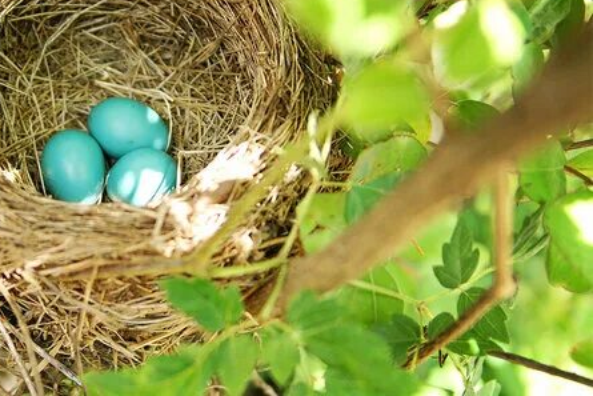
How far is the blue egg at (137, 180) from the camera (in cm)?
47.8
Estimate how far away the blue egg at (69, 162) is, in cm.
48.6
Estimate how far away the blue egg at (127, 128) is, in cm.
50.0
